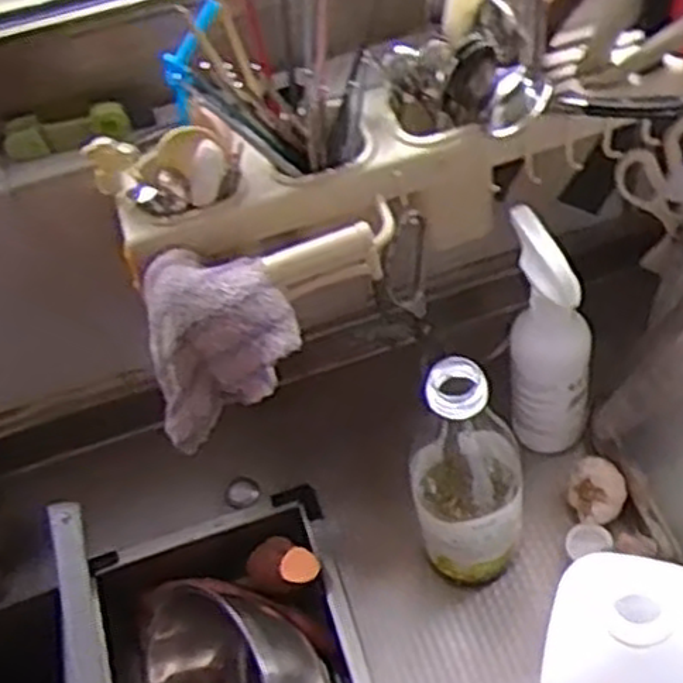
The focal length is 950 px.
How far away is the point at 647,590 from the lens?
532mm

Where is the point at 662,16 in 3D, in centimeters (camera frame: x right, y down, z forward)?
(23.9, -24.2, 70.0)

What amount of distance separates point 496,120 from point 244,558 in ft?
1.480

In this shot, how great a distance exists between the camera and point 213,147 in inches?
27.99

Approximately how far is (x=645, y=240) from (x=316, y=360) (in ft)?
1.145

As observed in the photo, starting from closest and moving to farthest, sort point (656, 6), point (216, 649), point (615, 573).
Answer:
point (615, 573)
point (656, 6)
point (216, 649)

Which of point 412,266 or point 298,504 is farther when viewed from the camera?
point 298,504

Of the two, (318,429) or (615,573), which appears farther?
(318,429)

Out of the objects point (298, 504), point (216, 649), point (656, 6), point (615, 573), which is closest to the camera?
point (615, 573)

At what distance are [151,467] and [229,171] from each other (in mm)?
321

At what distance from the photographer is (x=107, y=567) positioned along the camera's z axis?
0.867 meters

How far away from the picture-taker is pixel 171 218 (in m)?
0.715

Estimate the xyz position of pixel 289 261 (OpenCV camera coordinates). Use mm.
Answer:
(-35, -56, 690)

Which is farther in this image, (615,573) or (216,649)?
(216,649)

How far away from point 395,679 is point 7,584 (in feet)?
1.199

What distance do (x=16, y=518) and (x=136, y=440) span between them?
12.4 centimetres

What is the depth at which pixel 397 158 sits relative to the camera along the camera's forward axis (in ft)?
2.411

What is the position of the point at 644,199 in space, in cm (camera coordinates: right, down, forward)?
(27.2, -12.8, 83.7)

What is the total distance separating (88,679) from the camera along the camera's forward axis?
0.702 m

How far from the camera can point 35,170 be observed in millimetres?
769

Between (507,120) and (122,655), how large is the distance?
0.576 m

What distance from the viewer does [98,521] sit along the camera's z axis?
899 mm

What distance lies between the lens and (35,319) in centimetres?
108.6
